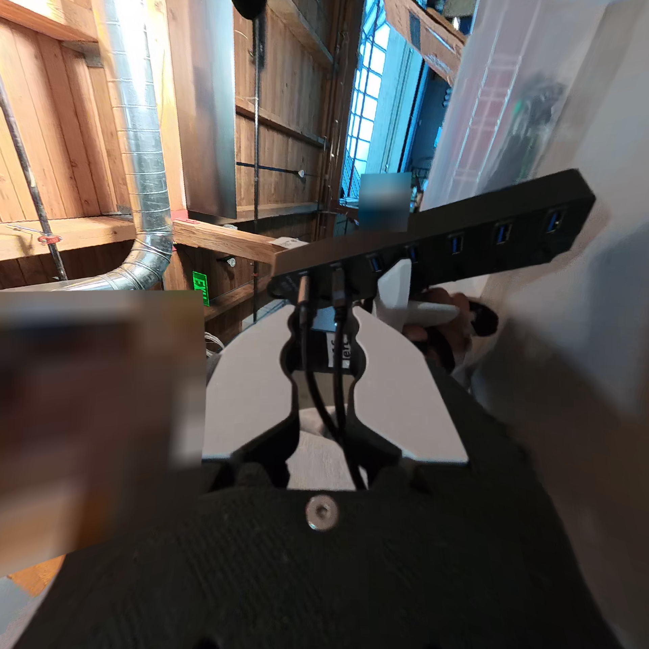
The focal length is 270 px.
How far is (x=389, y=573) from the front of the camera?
0.043 metres

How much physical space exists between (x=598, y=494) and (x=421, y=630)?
122 millimetres

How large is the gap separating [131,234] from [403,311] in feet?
9.053

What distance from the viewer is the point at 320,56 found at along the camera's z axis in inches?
184.78

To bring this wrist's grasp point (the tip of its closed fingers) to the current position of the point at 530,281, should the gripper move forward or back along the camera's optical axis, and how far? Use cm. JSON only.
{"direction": "forward", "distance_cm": 7.8}

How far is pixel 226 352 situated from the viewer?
0.315 ft

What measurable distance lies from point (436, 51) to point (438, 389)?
4.578ft

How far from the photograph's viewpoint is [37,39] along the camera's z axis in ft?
5.719

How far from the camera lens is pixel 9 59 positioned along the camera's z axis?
5.439 feet

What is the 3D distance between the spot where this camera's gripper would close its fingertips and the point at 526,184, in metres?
0.118

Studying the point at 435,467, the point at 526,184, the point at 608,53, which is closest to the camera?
the point at 435,467

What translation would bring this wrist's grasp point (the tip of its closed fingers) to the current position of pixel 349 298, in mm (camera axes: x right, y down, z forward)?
(16, -9, 22)

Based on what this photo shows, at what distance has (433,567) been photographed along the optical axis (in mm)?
44

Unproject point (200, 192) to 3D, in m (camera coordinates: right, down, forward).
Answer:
(-1.091, -1.168, 2.404)

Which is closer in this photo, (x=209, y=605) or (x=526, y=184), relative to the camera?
(x=209, y=605)

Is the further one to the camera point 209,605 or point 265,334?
point 265,334

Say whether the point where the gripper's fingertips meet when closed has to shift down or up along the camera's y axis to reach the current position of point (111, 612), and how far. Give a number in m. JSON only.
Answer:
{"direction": "down", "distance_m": 0.048}

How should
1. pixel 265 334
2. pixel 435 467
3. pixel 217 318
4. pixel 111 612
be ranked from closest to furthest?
pixel 111 612 < pixel 435 467 < pixel 265 334 < pixel 217 318

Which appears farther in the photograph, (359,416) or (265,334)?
(265,334)

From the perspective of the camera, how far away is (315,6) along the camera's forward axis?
4.379 m

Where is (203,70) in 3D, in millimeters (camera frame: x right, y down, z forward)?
(-890, -1869, 2000)

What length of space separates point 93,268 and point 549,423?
3.125 metres

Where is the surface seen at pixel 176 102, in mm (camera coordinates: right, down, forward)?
(-1168, -1757, 2156)

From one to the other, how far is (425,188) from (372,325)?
27.5 cm

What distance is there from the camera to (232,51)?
1900mm

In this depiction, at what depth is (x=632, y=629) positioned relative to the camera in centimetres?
8.5
